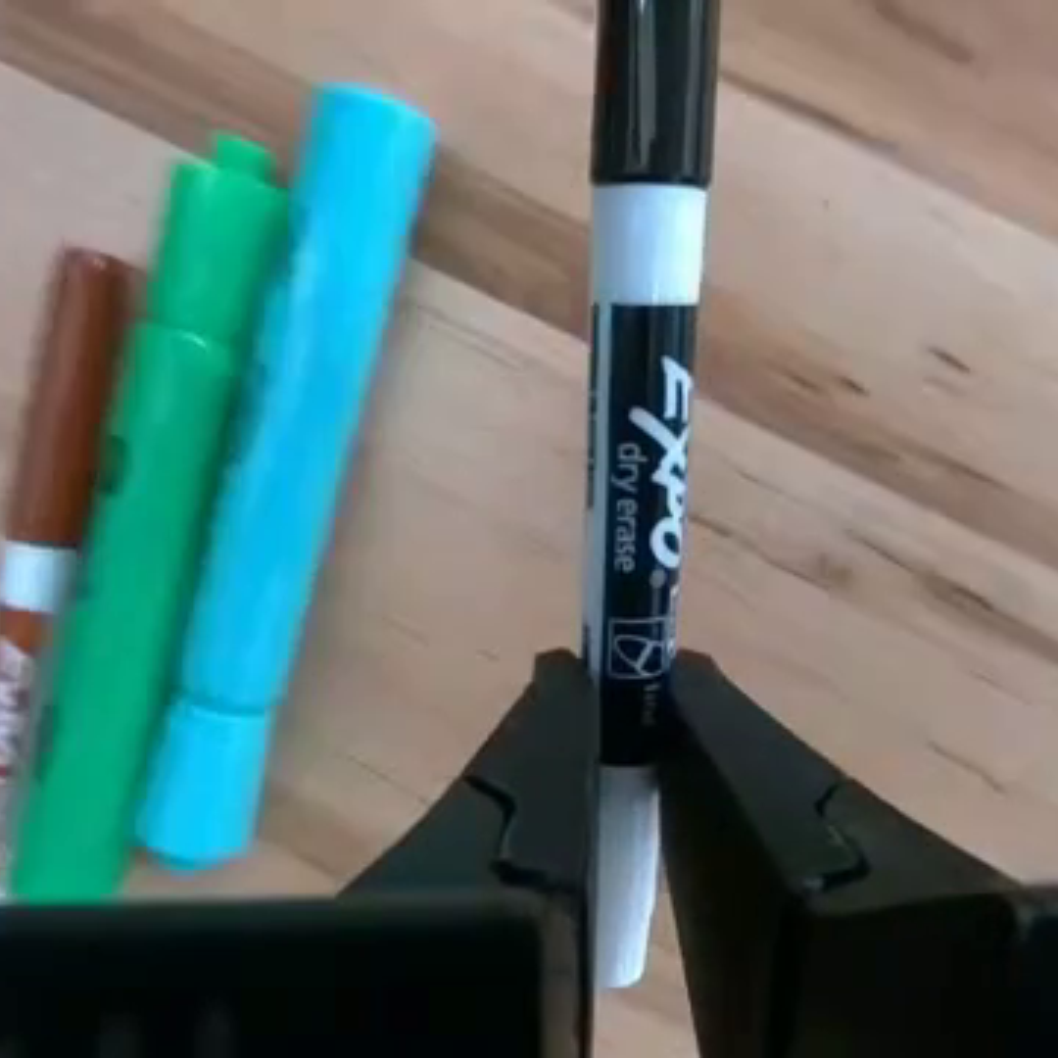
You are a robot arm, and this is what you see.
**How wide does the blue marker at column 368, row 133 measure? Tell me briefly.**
1.6 centimeters, roughly.

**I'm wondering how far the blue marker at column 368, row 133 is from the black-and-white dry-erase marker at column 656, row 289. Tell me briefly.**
Straight line: 6.7 centimeters.

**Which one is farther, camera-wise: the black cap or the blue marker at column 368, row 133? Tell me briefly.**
That would be the blue marker.

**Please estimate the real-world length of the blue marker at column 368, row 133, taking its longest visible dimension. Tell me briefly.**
Somewhere around 11.8 centimeters.

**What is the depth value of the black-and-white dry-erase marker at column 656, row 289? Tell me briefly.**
It's roughly 8.8 centimeters from the lens.

